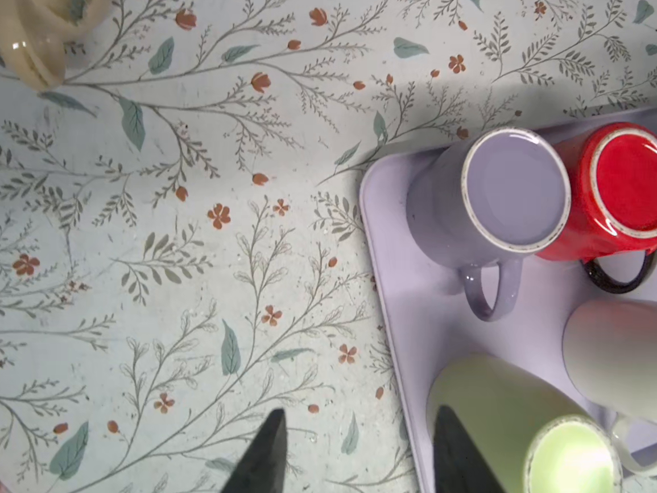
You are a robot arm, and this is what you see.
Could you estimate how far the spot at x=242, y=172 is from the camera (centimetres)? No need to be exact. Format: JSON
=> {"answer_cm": 30}
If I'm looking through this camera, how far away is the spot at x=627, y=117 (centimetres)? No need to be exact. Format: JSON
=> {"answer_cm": 32}
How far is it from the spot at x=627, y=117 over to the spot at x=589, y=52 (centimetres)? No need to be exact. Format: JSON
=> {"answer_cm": 7}
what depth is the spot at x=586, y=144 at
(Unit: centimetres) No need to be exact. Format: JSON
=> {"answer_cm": 23}
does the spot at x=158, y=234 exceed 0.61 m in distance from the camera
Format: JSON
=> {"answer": false}
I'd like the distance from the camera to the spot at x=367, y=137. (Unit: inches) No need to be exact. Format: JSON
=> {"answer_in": 12}
